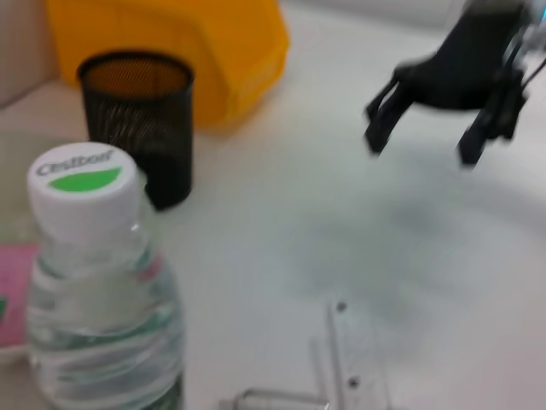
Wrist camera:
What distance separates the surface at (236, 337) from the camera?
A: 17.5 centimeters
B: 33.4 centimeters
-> B
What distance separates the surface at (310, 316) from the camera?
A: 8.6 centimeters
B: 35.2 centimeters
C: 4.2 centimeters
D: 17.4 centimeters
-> B
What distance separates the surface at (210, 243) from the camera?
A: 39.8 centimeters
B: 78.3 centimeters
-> A
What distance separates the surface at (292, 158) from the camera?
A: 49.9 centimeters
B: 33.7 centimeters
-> A
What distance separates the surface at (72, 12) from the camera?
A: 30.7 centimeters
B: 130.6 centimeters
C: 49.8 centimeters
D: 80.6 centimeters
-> C
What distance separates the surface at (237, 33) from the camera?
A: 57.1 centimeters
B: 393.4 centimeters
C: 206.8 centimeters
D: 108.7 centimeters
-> A
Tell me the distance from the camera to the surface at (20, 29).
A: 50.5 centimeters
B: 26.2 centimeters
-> A
